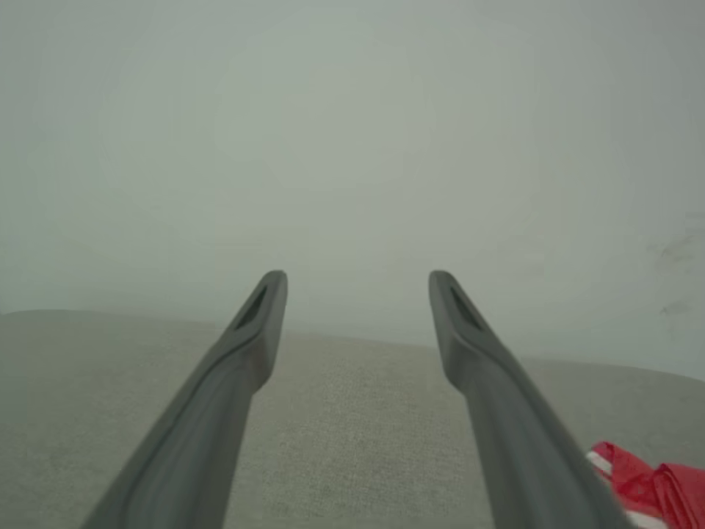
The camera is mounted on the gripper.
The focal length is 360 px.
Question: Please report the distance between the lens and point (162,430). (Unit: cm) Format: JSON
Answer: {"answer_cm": 6.2}

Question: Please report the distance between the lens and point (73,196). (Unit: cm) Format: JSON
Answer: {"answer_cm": 73.2}

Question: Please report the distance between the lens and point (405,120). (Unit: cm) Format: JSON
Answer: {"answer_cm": 54.1}

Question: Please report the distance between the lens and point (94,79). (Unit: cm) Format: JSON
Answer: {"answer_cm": 64.1}

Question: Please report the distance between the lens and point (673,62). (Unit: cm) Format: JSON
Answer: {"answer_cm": 44.0}

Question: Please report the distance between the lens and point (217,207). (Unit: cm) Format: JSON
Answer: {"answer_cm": 65.8}

